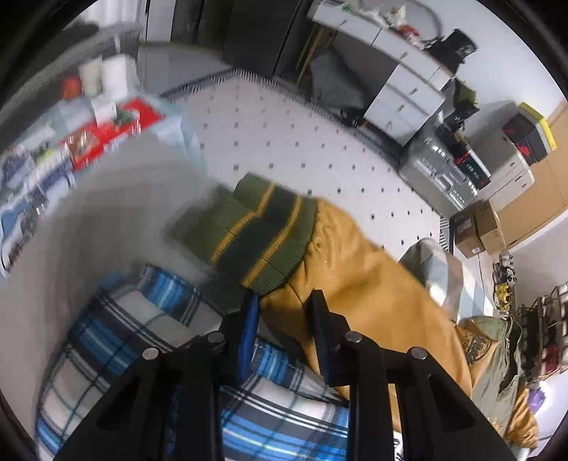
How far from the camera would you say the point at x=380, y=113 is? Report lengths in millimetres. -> 1070 mm
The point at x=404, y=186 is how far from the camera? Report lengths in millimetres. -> 1136 mm
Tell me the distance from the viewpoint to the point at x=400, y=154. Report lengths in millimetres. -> 1160 mm
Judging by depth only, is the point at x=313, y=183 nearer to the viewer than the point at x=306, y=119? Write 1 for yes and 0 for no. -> 1
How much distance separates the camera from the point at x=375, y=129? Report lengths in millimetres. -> 1176 mm
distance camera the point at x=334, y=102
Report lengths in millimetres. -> 1179 mm
